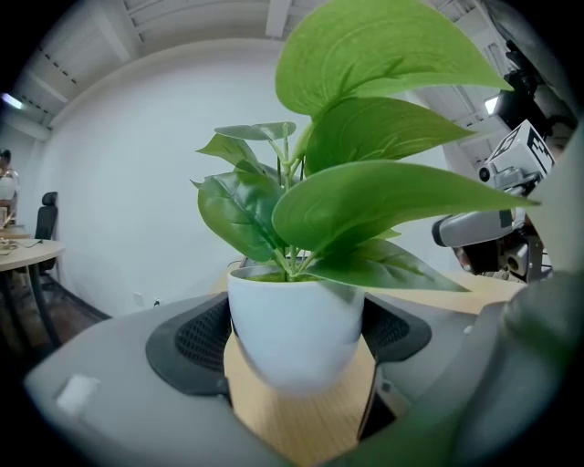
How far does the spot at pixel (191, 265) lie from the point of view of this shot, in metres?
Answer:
I'd say 0.677 m.
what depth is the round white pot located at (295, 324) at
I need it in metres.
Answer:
It's 0.051 m away.
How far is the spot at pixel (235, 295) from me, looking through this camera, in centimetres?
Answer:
Estimated at 6.2 cm.
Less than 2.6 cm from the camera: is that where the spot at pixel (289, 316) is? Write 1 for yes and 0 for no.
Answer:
0
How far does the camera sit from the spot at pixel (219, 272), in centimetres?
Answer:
Looks like 71.6 cm.
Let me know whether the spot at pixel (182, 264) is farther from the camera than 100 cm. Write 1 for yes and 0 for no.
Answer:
0
